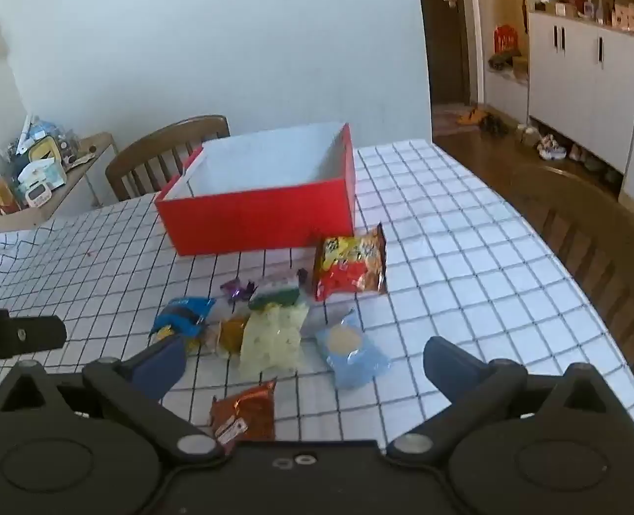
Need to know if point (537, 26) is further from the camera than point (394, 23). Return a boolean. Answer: true
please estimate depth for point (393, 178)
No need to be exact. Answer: 74 cm
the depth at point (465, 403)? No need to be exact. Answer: 7 cm
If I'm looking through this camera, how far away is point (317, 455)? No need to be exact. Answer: 6 cm
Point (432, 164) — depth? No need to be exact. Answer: 78 cm
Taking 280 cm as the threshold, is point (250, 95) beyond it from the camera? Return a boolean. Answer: false
